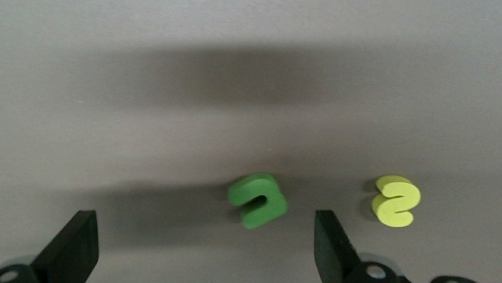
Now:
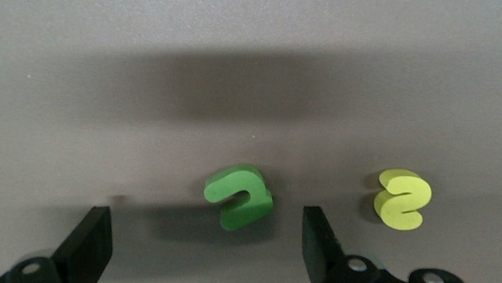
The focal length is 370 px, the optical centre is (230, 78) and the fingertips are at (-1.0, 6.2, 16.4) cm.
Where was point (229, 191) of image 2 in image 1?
[250, 196]
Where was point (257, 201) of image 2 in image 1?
[273, 204]
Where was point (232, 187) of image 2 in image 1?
[252, 193]
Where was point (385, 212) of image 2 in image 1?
[381, 212]
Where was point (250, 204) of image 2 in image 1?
[267, 207]
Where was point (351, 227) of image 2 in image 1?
[353, 225]
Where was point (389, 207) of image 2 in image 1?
[384, 208]
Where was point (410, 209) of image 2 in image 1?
[402, 209]
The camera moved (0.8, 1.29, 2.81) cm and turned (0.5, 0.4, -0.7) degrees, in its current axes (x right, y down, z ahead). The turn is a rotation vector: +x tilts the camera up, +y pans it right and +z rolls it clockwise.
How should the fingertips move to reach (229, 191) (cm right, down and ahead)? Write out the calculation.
Match in image 1: (250, 196)
Lens distortion: small
Without the rotation = (250, 196) rotated by (-0.5, -0.4, 0.7) degrees = (246, 200)
Disparity in x = 246 - 229 = 17 px
Pixels from centre = 246 - 230 = 16 px
Depth = (focal length · move right - pixels from centre · move ahead) / disparity = (370 · 0.8 - 16 · 2.81) / 17 = (296 - 44.96) / 17 = 251.04 / 17 = 14.8 cm
Right of the camera = (x - centre x) · depth / focal length = (229 - 230) · 14.8 / 370 = 0.0 cm
Down from the camera = (y - centre y) · depth / focal length = (191 - 78) · 14.8 / 370 = 4.5 cm
From the fingertips = (right, down, depth) - fingertips = (0.0, 4.5, 14.8) - (-1.0, 6.2, 16.4) = (1.0, -1.7, -1.6) cm
Between the fingers? maybe
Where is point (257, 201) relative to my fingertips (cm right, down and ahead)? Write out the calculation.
Match in image 1: (273, 204)
Lens distortion: small
Without the rotation = (273, 204) rotated by (-0.5, -0.4, 0.7) degrees = (269, 208)
Disparity in x = 269 - 257 = 12 px
Pixels from centre = 269 - 230 = 39 px
Depth = (focal length · move right - pixels from centre · move ahead) / disparity = (370 · 0.8 - 39 · 2.81) / 12 = (296 - 109.59) / 12 = 186.41 / 12 = 15.5 cm
Right of the camera = (x - centre x) · depth / focal length = (257 - 230) · 15.5 / 370 = 1.1 cm
Down from the camera = (y - centre y) · depth / focal length = (201 - 78) · 15.5 / 370 = 5.2 cm
From the fingertips = (right, down, depth) - fingertips = (1.1, 5.2, 15.5) - (-1.0, 6.2, 16.4) = (2.1, -1.0, -0.9) cm
Between the fingers? maybe
